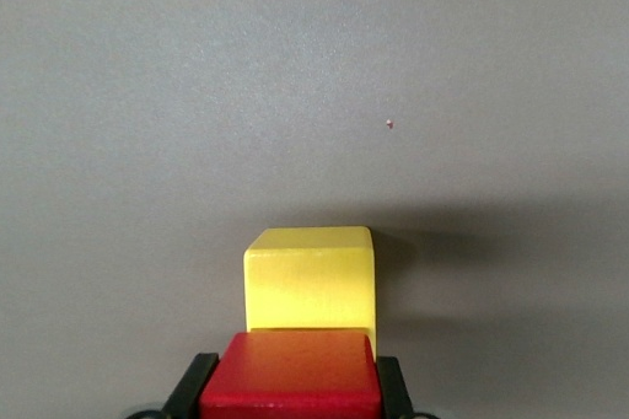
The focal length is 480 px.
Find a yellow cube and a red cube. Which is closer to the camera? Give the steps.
Yellow cube: at (307, 275), depth ≈ 17.4 cm
Red cube: at (288, 409), depth ≈ 12.4 cm
Comparison: 12.4 < 17.4
Answer: red cube
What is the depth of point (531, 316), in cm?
22.5
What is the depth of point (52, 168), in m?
0.225
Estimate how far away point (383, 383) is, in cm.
13.7
